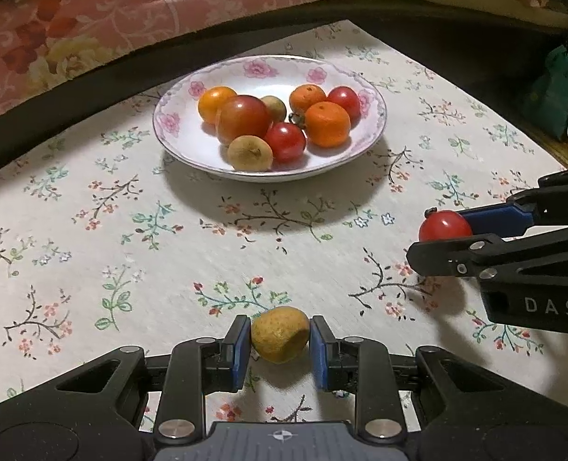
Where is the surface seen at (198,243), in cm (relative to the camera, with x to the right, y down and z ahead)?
(-5.3, 0.8, 21.3)

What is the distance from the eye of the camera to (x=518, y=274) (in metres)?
0.10

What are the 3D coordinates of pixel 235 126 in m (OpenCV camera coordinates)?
(-0.033, -0.073, 0.235)

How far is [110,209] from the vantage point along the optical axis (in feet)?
0.76

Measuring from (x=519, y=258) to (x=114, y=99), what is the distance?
35.6cm

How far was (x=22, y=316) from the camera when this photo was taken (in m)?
0.17

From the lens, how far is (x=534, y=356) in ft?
0.53

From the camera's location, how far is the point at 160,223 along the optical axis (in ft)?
0.74

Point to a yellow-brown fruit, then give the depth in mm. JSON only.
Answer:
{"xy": [280, 333], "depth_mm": 148}

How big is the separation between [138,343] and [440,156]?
0.863 feet

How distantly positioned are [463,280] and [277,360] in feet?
0.41

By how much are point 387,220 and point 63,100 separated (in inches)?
12.24

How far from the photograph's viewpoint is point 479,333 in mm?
173

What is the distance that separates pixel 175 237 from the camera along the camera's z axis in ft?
0.71

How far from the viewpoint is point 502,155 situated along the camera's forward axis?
0.28 meters

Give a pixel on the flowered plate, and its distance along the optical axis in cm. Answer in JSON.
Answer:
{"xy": [370, 133], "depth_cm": 24.3}

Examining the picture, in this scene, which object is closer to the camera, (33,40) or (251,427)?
(251,427)

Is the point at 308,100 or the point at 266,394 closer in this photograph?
the point at 266,394

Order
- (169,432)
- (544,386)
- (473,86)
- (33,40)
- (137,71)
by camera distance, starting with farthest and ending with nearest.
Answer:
1. (473,86)
2. (137,71)
3. (33,40)
4. (544,386)
5. (169,432)
